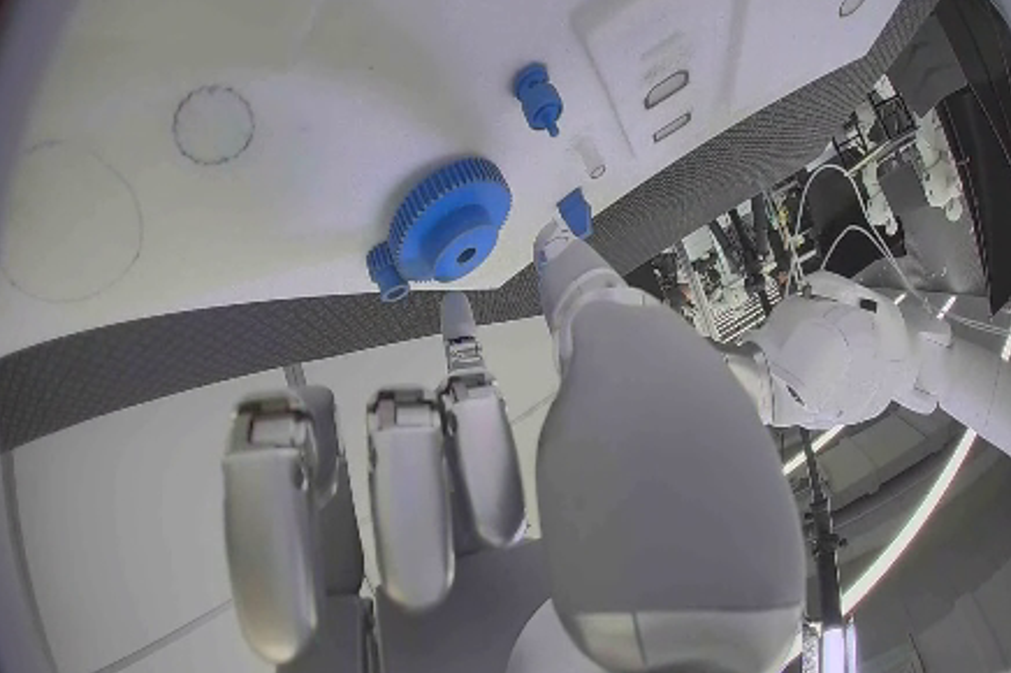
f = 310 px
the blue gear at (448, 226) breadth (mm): 59
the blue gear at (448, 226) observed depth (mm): 132
